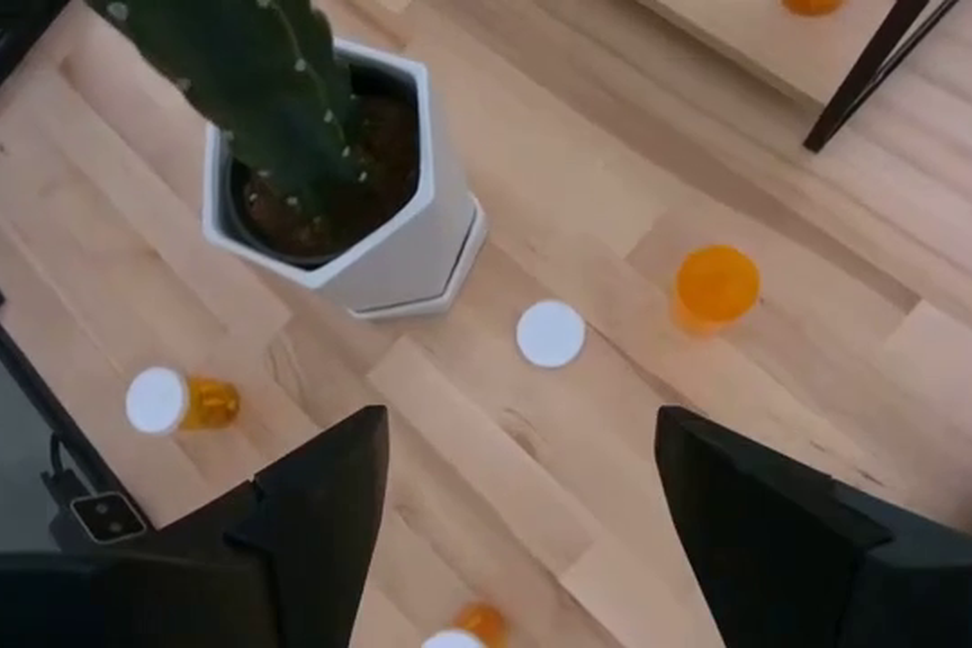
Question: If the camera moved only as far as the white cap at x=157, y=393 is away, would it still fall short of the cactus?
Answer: no

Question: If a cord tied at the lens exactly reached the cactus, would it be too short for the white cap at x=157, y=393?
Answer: yes

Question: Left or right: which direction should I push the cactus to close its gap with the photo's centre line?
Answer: right

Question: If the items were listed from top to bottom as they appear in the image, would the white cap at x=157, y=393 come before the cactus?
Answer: no

